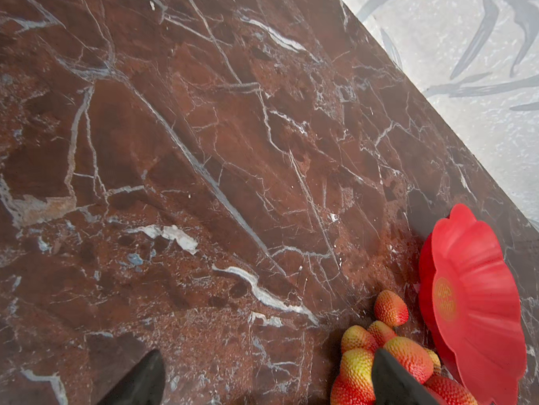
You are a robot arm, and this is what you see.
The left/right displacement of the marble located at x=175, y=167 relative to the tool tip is 0.079 m left.
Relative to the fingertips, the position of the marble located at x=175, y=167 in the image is higher.
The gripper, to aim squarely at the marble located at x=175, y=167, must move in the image up.
